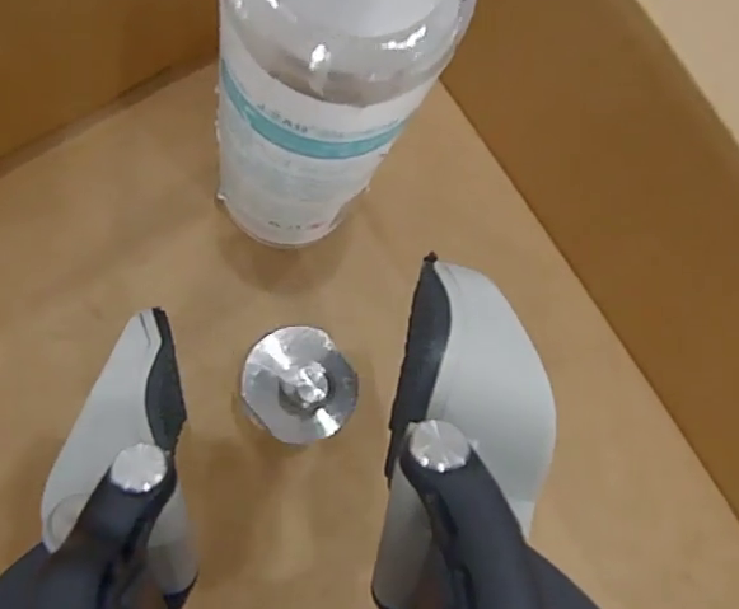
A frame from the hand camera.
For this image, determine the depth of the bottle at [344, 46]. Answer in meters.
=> ~0.088 m
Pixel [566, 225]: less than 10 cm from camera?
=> no
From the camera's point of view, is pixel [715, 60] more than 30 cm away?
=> no
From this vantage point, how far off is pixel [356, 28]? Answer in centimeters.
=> ~8.5 cm
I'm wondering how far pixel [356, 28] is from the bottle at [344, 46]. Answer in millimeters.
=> ~4 mm
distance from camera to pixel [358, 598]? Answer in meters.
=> ~0.168 m
